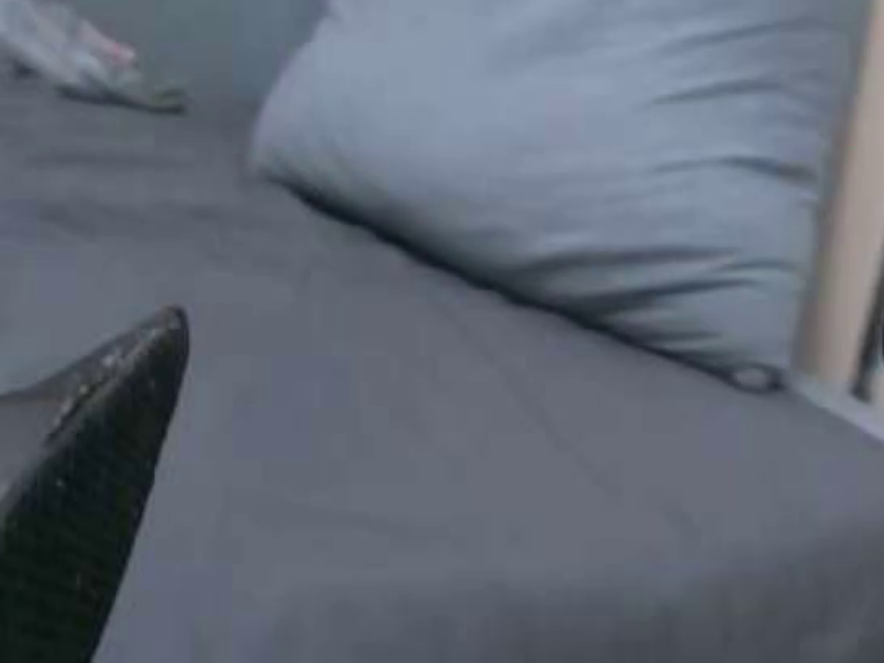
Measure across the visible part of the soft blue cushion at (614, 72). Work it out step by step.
Real span ≈ 61.6 cm
Edge pixels: (328, 7), (839, 123)
Apparent span = sqrt((839 - 328)^2 + (123 - 7)^2) = 524 px
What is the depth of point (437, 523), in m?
0.388
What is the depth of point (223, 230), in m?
0.715
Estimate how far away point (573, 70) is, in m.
0.834
